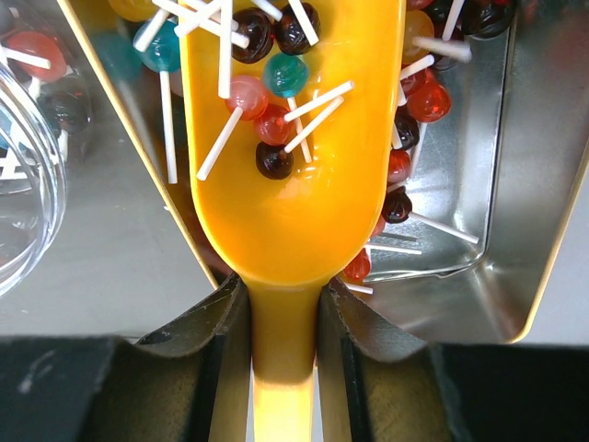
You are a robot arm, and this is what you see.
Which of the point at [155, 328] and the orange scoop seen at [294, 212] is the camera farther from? The point at [155, 328]
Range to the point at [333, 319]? 9.2 centimetres
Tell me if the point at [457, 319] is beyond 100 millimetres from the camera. Yes
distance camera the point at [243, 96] 11.5 centimetres
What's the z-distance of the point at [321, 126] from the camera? 12.7 centimetres
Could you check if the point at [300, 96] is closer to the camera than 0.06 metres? No
